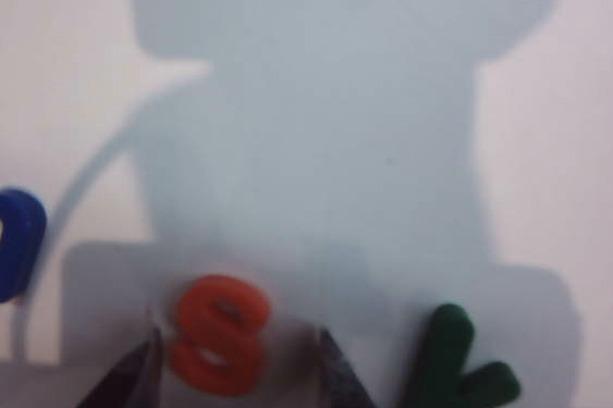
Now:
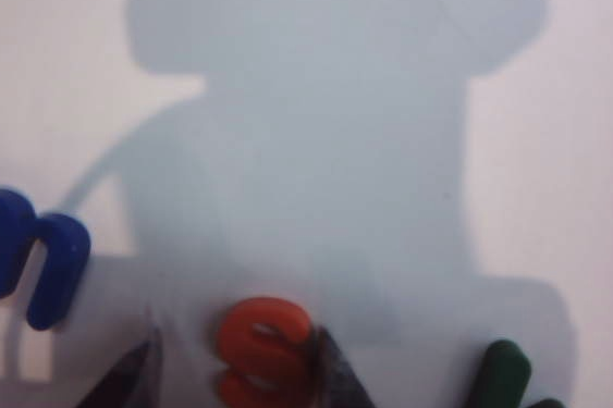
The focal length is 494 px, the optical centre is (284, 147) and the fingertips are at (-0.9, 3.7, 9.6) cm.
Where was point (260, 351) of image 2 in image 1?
[214, 327]
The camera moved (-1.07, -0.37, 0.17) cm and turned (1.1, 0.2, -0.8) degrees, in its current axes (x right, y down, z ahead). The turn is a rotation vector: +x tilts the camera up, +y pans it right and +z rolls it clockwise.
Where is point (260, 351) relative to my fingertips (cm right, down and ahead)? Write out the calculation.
Same point in image 1: (214, 327)
Lens distortion: small
Corrected for the turn = (214, 327) rotated by (-1.1, -0.2, 0.8) degrees = (209, 337)
Shift in x = 209 - 260 = -51 px
Pixels from centre = 209 - 284 = -75 px
Depth = (focal length × move right - pixels from centre × move ahead) / shift = (494 × (-1.07) - (-75) × 0.17) / (-51) = (-528.58 - (-12.75)) / (-51) = -515.83 / (-51) = 10.1 cm
Right of the camera = (x - centre x) × depth / focal length = (260 - 284) × 10.1 / 494 = -0.5 cm
Down from the camera = (y - centre y) × depth / focal length = (351 - 147) × 10.1 / 494 = 4.2 cm
Offset = (right, down, depth) - fingertips = (-0.5, 4.2, 10.1) - (-0.9, 3.7, 9.6) = (0.4, 0.5, 0.5) cm
Would closing now pinch that exact spot? yes
